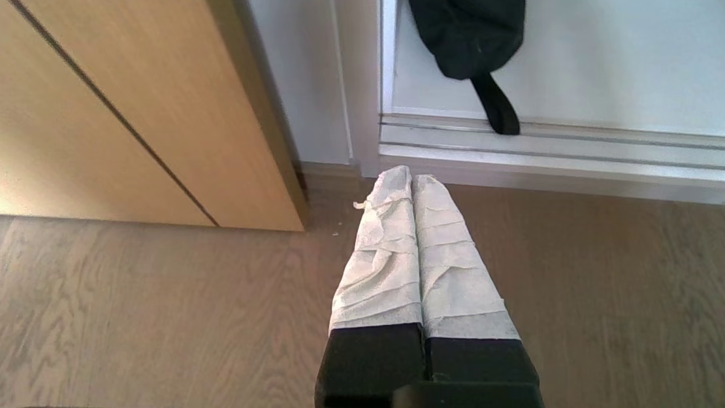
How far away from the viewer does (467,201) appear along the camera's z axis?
0.785 metres

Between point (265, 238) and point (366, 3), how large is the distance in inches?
17.82

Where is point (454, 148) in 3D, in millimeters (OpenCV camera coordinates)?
(165, -98, 755)

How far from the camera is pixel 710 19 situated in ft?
2.794

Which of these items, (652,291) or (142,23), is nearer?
(142,23)

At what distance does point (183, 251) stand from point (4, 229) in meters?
0.349

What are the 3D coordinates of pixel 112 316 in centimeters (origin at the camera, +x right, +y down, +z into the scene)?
(-42.1, 19.0, 71.3)

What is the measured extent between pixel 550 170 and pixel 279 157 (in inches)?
18.92

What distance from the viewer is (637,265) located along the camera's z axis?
72.5 cm

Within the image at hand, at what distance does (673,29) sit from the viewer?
2.774 feet

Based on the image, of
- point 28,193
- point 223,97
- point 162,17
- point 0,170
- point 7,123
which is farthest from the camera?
point 28,193

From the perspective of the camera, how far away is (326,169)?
0.756m

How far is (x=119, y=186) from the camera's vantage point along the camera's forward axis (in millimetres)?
627

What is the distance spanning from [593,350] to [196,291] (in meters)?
0.661

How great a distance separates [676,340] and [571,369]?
0.600ft

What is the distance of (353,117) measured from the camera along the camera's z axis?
63.7 centimetres

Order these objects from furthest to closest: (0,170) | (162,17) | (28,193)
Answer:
(28,193) > (0,170) > (162,17)

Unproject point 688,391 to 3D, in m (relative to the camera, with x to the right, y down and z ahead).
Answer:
(0.499, 0.288, 0.638)

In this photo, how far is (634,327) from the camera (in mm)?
680

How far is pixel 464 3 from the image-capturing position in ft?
2.168

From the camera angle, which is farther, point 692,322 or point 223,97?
point 692,322

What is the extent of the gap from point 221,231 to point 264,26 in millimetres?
413

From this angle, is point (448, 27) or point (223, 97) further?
point (448, 27)
